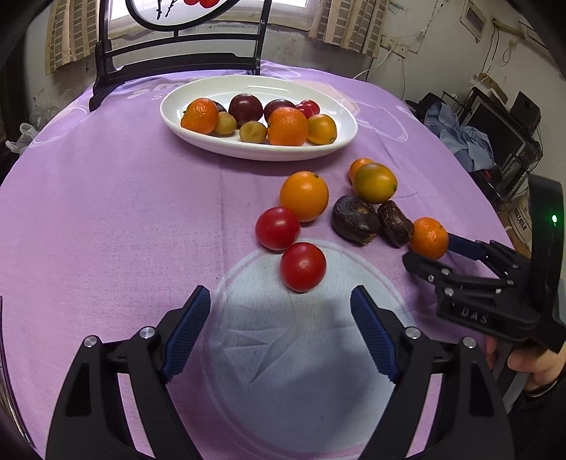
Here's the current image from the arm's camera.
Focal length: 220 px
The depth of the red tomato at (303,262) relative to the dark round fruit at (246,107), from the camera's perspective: closer.
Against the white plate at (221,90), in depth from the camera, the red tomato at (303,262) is closer.
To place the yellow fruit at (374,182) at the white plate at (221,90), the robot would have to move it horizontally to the left in the image.
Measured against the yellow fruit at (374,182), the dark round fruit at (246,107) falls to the left in the image.
